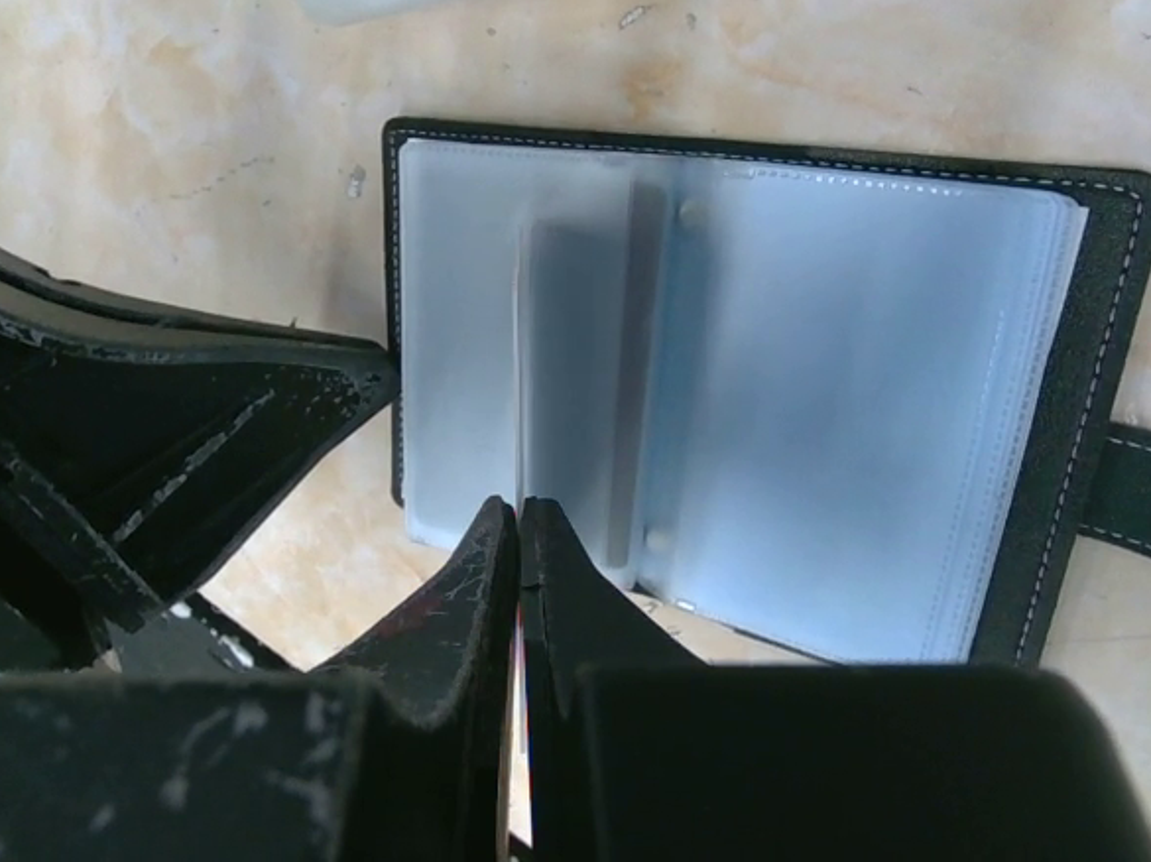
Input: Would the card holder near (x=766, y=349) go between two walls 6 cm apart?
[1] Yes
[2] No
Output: 2
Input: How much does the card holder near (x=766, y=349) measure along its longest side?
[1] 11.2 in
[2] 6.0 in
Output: 2
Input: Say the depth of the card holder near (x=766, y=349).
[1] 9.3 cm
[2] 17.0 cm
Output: 2
